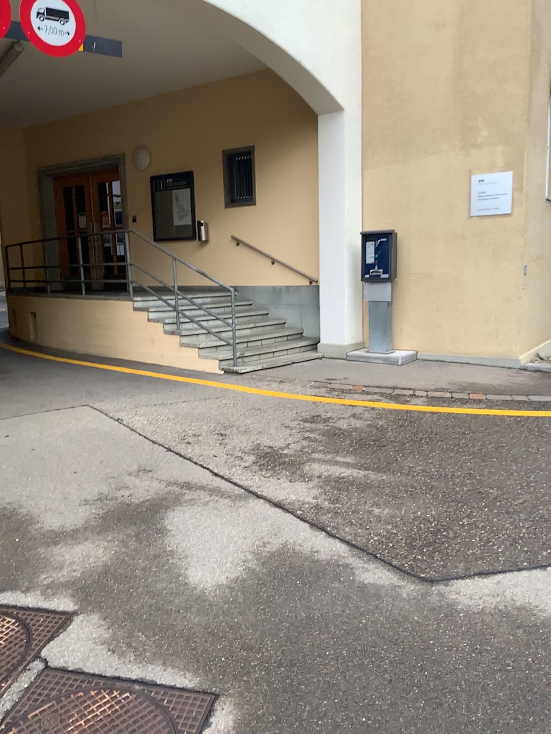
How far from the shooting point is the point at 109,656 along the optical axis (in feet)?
7.73

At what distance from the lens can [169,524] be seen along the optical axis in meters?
3.44

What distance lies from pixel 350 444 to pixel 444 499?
1.12 metres

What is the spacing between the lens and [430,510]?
3.60m

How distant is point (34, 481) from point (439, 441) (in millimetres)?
2985

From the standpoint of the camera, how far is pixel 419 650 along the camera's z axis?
238 cm

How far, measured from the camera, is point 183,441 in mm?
4816

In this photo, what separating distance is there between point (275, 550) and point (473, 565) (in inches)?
38.9

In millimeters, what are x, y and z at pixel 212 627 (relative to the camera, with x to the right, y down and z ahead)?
(-257, 1118, 2529)

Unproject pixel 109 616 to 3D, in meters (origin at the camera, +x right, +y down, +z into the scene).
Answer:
(-0.71, 1.10, 2.61)

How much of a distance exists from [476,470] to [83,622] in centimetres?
275

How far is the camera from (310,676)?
88.3 inches

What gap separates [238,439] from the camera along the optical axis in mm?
4902

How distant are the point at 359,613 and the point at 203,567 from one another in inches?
31.8

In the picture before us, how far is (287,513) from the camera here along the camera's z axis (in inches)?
141

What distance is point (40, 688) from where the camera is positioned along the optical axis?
220 centimetres

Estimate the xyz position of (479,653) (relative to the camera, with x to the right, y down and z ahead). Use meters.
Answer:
(0.79, 1.14, 2.36)
